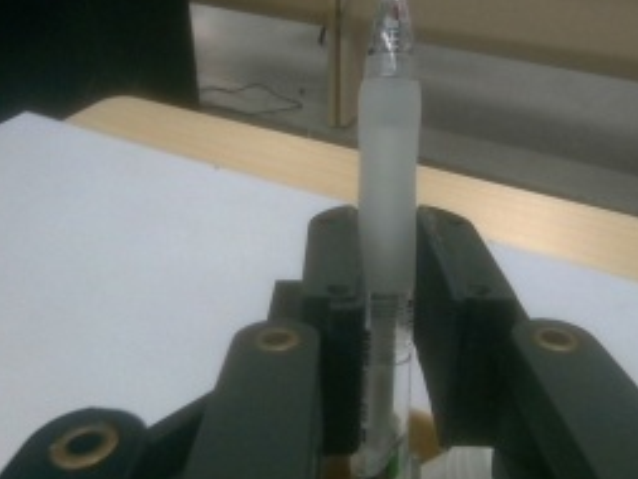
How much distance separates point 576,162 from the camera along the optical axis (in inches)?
64.61

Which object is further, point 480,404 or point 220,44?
point 220,44

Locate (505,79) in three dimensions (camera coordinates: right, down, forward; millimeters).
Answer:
(736, -632, 2106)

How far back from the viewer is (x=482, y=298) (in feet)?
0.23

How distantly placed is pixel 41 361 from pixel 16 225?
12.0 cm

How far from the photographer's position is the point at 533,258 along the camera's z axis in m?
0.32

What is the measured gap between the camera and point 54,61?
89.5 cm

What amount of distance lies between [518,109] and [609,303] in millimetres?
1781

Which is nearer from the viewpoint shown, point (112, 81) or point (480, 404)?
point (480, 404)

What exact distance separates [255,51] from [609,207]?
151.8 cm

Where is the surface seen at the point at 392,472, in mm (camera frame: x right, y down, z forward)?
(12, 37, 88)

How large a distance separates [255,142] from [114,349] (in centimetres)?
23.8

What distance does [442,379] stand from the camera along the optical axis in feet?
0.25

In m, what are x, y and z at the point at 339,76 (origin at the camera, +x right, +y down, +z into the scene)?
(0.064, -0.500, 1.660)

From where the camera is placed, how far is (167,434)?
0.207ft

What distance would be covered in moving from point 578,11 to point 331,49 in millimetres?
681

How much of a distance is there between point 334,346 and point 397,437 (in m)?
0.02

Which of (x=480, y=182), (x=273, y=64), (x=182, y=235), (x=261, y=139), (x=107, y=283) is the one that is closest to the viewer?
(x=107, y=283)

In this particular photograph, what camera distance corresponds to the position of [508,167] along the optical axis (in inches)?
63.71

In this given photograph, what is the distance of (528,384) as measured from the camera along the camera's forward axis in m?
0.06

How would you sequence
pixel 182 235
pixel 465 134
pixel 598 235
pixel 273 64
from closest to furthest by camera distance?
pixel 182 235 → pixel 598 235 → pixel 465 134 → pixel 273 64

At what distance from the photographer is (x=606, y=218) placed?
0.38 m

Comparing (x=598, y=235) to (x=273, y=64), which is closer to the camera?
(x=598, y=235)
